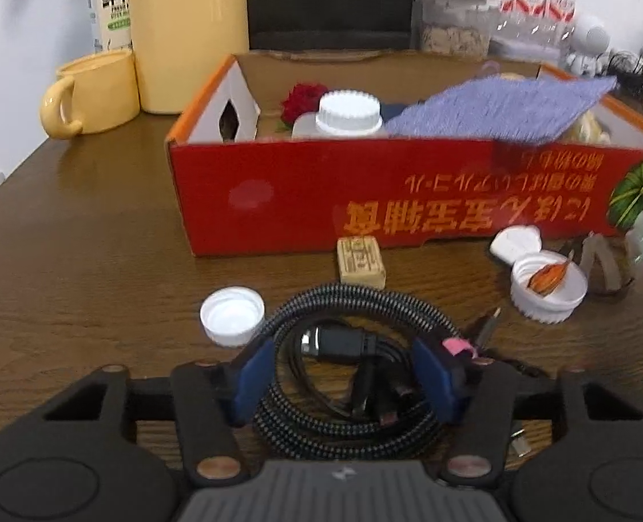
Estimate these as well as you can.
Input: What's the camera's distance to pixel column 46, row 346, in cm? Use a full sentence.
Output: The camera is separated from pixel column 46, row 346 by 18.7 cm.
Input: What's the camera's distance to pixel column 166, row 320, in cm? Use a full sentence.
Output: Looking through the camera, pixel column 166, row 320 is about 20.4 cm away.
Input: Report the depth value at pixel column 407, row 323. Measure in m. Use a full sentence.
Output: The range from the camera to pixel column 407, row 323 is 0.184 m.
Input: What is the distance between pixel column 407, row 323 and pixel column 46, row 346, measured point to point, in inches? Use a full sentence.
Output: A straight line from pixel column 407, row 323 to pixel column 46, row 346 would be 7.2 in long.
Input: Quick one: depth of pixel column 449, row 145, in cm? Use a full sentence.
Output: Relative to the camera, pixel column 449, row 145 sits at a depth of 19.8 cm.
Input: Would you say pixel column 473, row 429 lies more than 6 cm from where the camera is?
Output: yes
